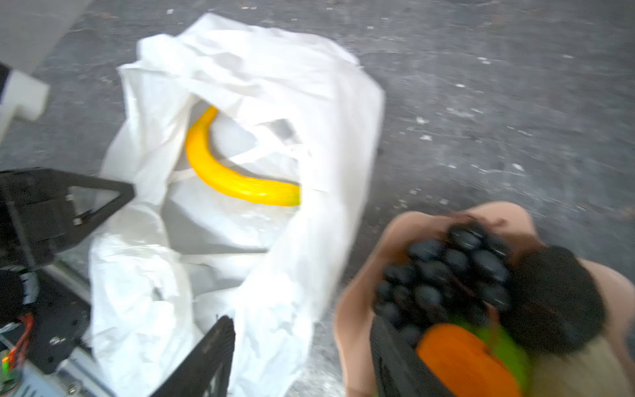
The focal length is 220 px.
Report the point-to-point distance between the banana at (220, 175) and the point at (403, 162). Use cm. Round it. around 23 centimetres
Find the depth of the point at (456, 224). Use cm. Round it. around 21 centimetres
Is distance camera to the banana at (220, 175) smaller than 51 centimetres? yep
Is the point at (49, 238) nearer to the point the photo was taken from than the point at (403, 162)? yep
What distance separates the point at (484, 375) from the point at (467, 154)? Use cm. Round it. around 24 centimetres
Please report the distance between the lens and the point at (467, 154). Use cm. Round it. around 28 centimetres
